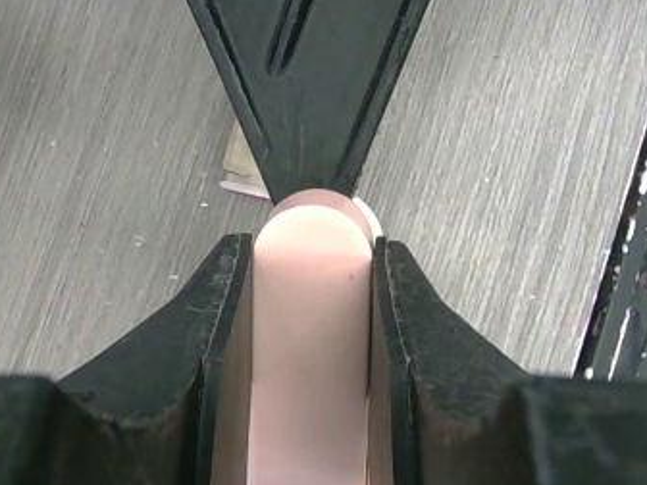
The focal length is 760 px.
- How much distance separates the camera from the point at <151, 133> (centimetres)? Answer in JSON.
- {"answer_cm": 34.2}
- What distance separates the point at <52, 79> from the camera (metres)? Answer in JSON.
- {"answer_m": 0.349}
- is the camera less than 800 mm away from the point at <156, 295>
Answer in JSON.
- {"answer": true}
